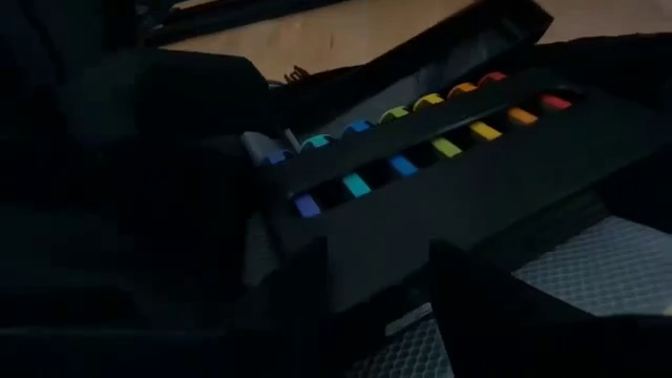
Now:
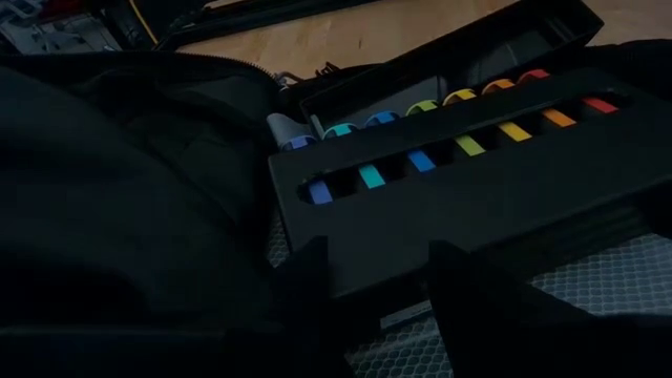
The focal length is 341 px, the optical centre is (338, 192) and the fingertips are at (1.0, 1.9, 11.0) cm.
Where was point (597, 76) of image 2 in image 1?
[549, 75]
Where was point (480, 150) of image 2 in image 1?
[457, 151]
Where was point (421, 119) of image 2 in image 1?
[396, 124]
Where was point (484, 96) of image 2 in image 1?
[450, 99]
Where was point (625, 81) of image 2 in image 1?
[572, 79]
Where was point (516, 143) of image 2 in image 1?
[488, 142]
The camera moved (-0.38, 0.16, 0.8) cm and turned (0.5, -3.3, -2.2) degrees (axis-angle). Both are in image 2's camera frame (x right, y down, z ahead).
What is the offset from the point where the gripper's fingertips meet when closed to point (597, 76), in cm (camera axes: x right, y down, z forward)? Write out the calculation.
Match in image 1: (549, 75)
Lens distortion: small, but there's too little parallax to triangulate reliably
Depth by eye ≈ 16.7 cm
Right of the camera ≈ 12.9 cm
Down from the camera ≈ -5.8 cm
Offset = (right, down, depth) − fingertips = (12.9, -5.8, 16.7) − (1.0, 1.9, 11.0) = (11.9, -7.7, 5.7) cm
Would the fingertips close on that exact spot? no
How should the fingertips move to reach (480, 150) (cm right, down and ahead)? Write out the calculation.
Match in image 1: (457, 151)
Lens distortion: small
With the camera's turn undone = (457, 151) rotated by (-0.5, 3.3, 2.2) degrees = (481, 158)
Disparity in y = 158 − 150 = 8 px, too small to triangulate
Depth by eye ≈ 14.4 cm
Right of the camera = (x − centre x) × depth / focal length = (480 − 338) × 14.4 / 341 = 6.0 cm
Down from the camera = (y − centre y) × depth / focal length = (150 − 192) × 14.4 / 341 = -1.8 cm
Offset = (right, down, depth) − fingertips = (6.0, -1.8, 14.4) − (1.0, 1.9, 11.0) = (5.0, -3.7, 3.4) cm
Would the fingertips close on that exact spot? no
